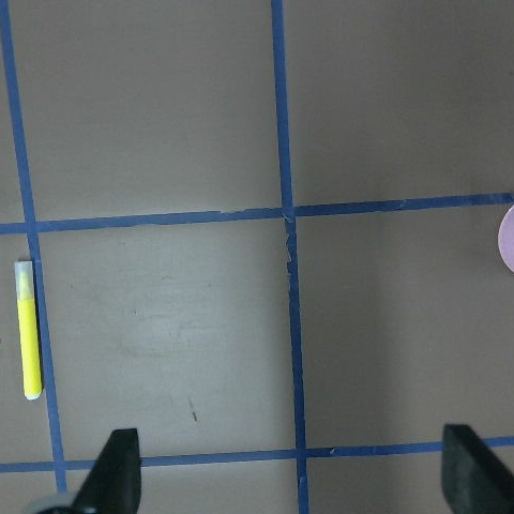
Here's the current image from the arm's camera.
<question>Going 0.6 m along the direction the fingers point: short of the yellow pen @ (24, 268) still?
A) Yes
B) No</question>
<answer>B</answer>
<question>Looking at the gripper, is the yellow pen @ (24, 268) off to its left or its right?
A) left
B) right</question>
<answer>A</answer>
